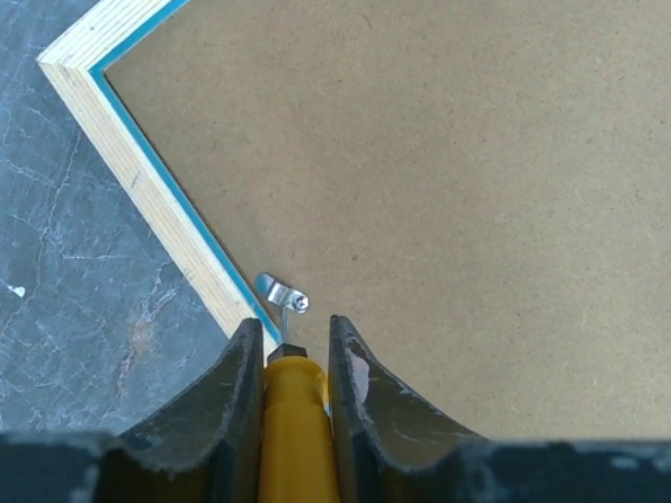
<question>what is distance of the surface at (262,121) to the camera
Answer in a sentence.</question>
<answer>The surface at (262,121) has a depth from the camera of 20.2 cm.</answer>
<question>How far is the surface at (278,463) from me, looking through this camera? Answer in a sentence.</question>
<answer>The surface at (278,463) appears at a camera distance of 9.0 cm.</answer>
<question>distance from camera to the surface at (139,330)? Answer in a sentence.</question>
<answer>The surface at (139,330) has a depth from the camera of 23.0 cm.</answer>
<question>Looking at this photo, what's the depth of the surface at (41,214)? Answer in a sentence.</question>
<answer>Looking through the camera, the surface at (41,214) is about 22.6 cm away.</answer>
